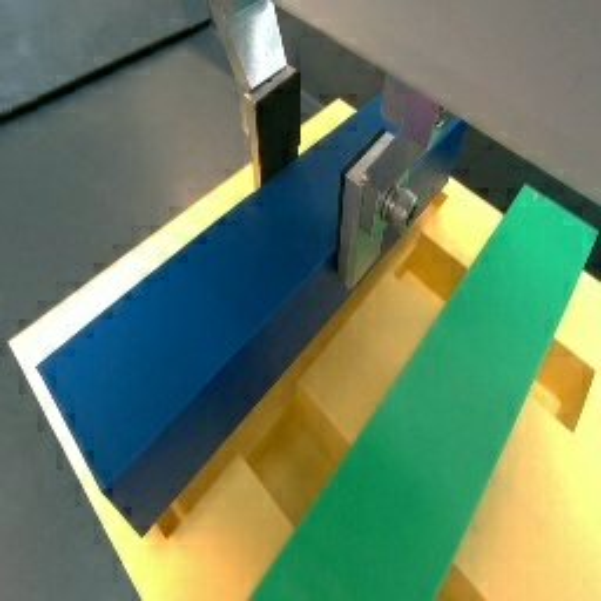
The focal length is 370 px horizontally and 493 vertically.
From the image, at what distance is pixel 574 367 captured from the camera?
0.175 m

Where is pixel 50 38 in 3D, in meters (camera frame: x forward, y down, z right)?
(0.332, -0.179, -0.222)

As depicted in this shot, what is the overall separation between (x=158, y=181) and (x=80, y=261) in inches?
3.01

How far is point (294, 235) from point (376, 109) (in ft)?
0.238

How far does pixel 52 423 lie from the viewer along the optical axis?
143mm

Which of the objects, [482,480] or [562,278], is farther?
[562,278]

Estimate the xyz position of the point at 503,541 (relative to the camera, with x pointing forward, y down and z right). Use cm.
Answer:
(13.2, 6.6, 7.6)

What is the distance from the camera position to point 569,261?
0.162 m

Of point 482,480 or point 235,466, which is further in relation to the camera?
point 235,466

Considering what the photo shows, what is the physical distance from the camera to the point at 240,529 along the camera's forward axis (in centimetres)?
12.9

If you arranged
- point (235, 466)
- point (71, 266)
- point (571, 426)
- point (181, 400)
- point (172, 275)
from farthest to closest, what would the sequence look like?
point (71, 266) > point (571, 426) > point (235, 466) > point (172, 275) > point (181, 400)

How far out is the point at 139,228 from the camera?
0.267m

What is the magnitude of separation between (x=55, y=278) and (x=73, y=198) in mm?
60

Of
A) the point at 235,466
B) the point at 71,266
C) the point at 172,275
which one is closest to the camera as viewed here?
the point at 172,275

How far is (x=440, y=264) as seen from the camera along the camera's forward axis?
20.6 centimetres

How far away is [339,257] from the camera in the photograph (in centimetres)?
12.6

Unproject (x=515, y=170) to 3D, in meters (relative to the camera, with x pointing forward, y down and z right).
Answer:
(0.268, -0.072, 0.163)

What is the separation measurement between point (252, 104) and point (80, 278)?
6.92 inches

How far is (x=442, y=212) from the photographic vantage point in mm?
213

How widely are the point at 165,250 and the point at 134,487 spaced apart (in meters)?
0.110

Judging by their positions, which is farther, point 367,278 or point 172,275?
point 367,278

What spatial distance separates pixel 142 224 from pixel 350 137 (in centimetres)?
17.7

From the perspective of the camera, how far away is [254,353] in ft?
0.370
